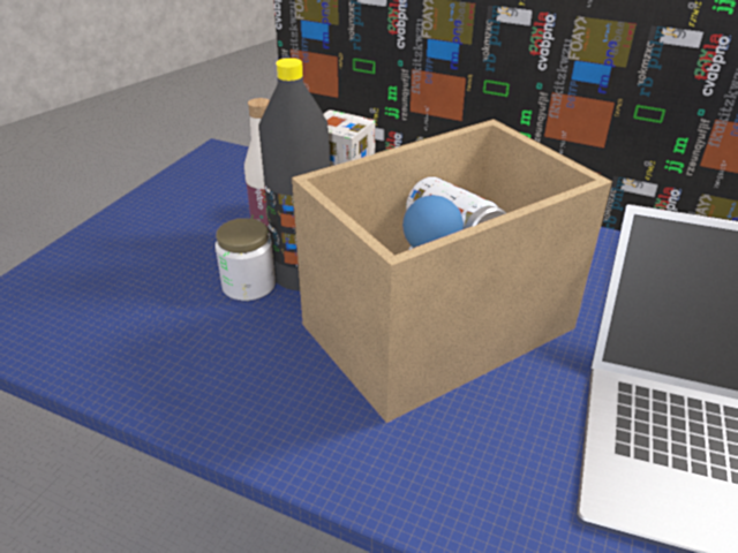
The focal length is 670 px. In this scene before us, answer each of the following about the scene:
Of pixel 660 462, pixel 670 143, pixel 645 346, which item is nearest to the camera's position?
pixel 660 462

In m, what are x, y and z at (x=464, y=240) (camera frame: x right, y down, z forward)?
(0.094, -0.036, 0.662)

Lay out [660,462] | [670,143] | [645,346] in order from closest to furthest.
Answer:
[660,462], [645,346], [670,143]

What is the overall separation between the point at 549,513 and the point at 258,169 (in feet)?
1.889

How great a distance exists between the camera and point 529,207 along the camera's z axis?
70.6cm

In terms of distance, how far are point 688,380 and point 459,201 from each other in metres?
0.341

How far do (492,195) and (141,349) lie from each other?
509mm

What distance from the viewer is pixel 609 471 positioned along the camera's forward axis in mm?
689

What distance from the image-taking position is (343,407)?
0.773 m

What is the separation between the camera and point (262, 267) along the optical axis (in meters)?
0.902

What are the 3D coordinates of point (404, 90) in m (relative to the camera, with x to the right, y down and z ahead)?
(0.075, -0.396, 1.420)

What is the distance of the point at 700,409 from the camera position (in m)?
0.756

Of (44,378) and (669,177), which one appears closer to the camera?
(44,378)

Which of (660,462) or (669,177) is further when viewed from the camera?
(669,177)

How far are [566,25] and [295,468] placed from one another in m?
0.936

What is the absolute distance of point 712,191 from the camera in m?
1.260

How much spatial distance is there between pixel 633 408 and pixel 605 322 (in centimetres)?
10.6

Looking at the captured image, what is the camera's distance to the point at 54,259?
1006mm

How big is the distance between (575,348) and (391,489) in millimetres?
321

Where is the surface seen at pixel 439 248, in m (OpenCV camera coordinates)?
(0.069, -0.027, 0.648)

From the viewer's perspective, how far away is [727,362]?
769 millimetres

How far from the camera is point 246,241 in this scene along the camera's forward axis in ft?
2.877

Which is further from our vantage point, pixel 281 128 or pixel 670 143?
pixel 670 143
